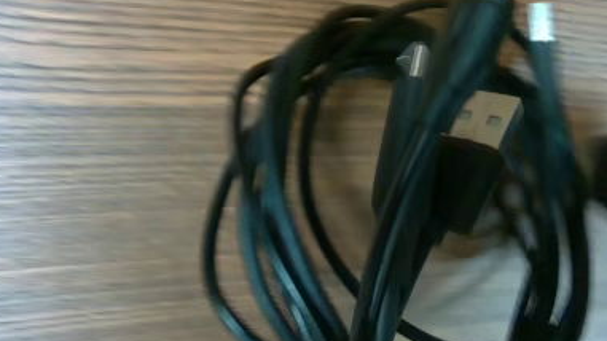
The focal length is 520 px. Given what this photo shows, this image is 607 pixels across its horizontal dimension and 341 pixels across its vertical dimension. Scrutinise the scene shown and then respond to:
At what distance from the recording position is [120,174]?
154 mm

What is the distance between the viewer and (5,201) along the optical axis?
0.490ft

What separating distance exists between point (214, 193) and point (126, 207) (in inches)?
0.97

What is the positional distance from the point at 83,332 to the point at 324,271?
2.88 inches

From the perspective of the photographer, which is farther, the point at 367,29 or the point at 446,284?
the point at 446,284

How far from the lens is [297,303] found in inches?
4.76

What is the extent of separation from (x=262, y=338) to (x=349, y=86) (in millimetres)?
85

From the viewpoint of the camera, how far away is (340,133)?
16.5cm

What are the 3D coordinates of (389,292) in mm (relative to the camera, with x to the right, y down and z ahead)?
(16, 22, 92)

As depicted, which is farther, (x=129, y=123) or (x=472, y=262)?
(x=472, y=262)

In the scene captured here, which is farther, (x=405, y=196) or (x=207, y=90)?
(x=207, y=90)

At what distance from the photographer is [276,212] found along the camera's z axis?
12.0cm

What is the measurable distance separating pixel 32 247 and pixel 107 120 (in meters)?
0.041

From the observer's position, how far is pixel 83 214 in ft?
0.504

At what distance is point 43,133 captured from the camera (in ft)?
0.489

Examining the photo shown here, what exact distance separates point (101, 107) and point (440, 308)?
5.05 inches

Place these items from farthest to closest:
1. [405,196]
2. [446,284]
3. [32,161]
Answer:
[446,284] > [32,161] > [405,196]

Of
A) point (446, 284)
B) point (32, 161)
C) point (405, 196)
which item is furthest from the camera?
point (446, 284)

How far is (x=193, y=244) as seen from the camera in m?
0.161

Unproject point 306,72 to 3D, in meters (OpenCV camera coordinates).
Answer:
(0.001, -0.027, 0.143)

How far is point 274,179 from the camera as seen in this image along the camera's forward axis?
0.393 feet

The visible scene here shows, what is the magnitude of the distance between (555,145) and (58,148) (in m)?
0.139

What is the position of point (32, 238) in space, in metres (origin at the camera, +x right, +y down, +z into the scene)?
(-0.074, 0.019, 0.152)
